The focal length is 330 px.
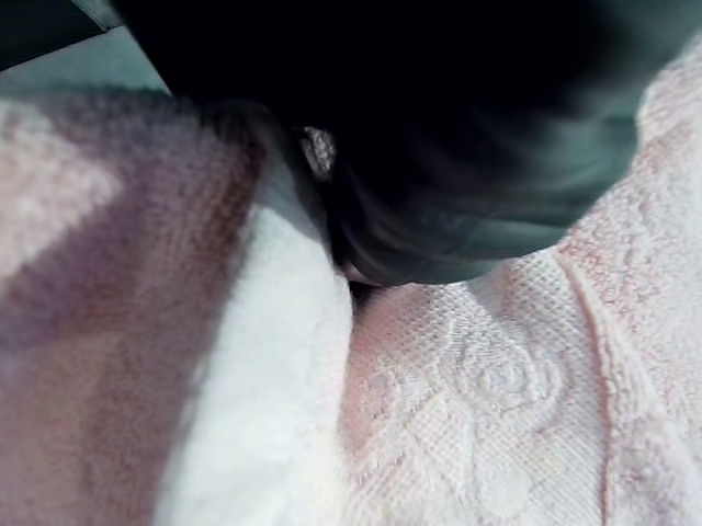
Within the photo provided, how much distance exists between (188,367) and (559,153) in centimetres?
8.1

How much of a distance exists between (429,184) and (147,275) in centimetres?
7.2

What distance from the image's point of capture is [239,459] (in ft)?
0.22

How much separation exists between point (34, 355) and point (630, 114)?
13.9cm

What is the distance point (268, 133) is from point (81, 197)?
4.7 centimetres

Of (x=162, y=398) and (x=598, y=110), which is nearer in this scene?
(x=598, y=110)

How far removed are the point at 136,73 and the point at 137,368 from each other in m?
0.18

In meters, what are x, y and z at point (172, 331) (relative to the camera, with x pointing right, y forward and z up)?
(-0.043, 0.077, -0.013)

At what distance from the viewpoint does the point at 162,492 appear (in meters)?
0.06

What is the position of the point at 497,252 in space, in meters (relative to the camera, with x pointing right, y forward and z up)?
(0.031, 0.072, 0.005)

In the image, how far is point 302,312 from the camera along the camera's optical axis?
0.09m

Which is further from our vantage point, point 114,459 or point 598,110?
point 114,459

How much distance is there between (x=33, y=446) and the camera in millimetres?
81

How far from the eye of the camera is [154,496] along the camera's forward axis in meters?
0.06

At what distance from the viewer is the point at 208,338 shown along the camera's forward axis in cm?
7.2

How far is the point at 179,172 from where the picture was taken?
0.263 feet

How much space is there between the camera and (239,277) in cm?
7.5

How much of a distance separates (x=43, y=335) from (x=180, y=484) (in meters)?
0.06

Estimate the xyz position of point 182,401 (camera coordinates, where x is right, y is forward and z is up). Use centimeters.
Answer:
(-3.6, 6.8, -2.6)

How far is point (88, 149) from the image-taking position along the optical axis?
0.253 feet
